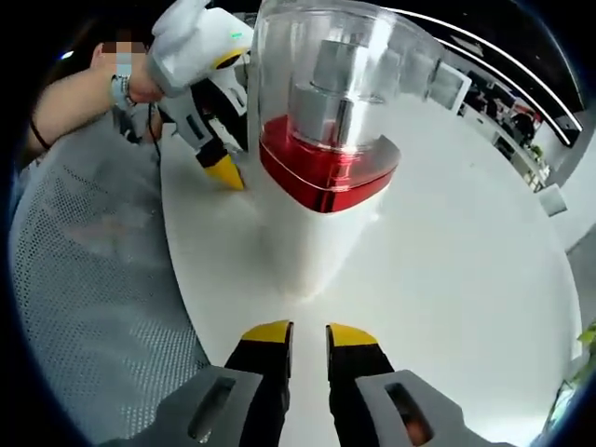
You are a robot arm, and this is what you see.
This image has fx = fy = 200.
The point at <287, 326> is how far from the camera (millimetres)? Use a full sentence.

The camera sees the point at <287, 326> at a depth of 97 millimeters.

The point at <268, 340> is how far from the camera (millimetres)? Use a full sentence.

The camera sees the point at <268, 340> at a depth of 81 millimeters.

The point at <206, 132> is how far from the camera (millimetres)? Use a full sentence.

The camera sees the point at <206, 132> at a depth of 143 millimeters.

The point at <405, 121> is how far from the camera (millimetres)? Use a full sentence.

The camera sees the point at <405, 121> at a depth of 389 millimeters.

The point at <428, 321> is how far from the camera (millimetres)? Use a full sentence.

The camera sees the point at <428, 321> at a depth of 148 millimeters.

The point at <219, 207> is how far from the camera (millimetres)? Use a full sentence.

The camera sees the point at <219, 207> at a depth of 191 millimeters.

